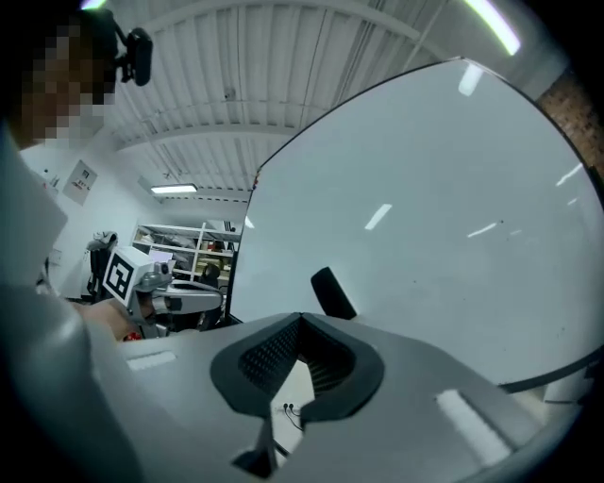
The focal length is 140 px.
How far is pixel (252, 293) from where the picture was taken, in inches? 19.5 inches
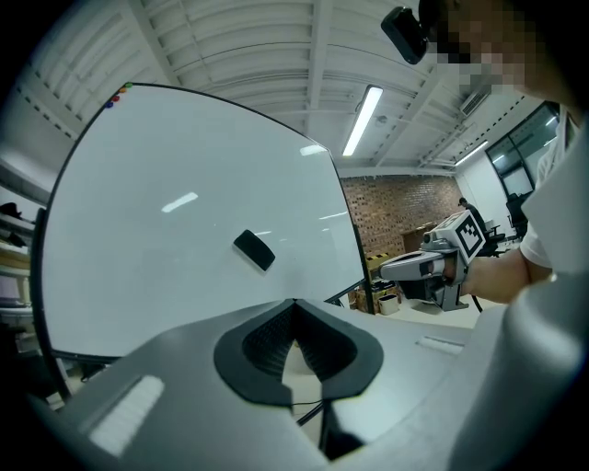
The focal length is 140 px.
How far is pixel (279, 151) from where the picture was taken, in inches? 22.9 inches
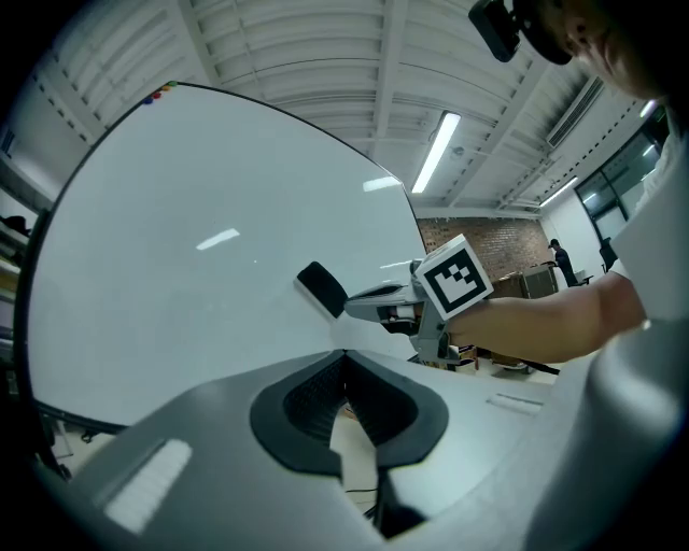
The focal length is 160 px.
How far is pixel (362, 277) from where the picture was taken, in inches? 17.0 inches
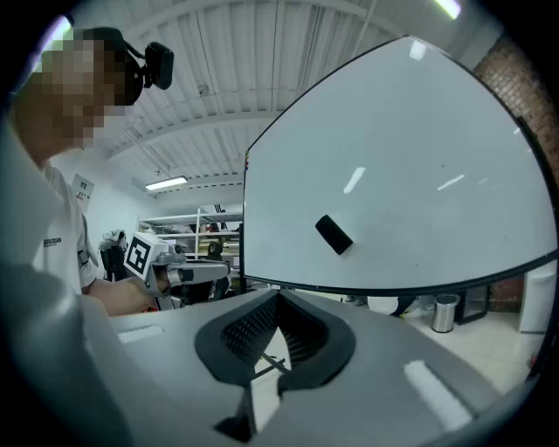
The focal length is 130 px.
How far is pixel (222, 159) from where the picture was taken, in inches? 105.3 inches
